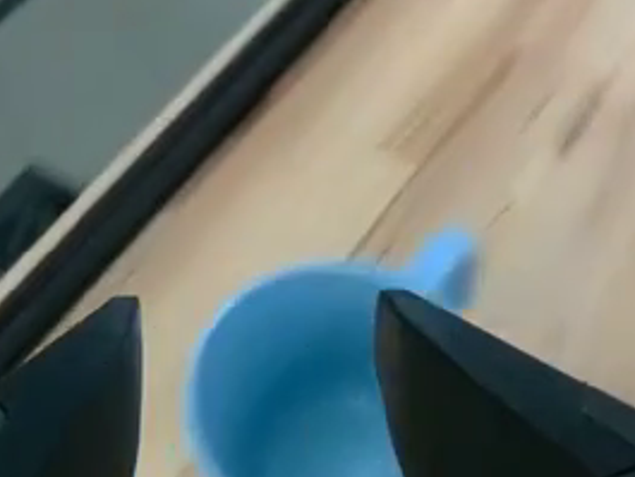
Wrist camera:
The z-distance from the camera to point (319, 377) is 312 millimetres.
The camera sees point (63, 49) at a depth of 1699 millimetres.
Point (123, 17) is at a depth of 1727 millimetres.
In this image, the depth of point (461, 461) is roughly 85 millimetres.
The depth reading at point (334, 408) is 323 millimetres.
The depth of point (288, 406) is 309 millimetres.
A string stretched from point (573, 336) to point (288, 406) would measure 118 millimetres.
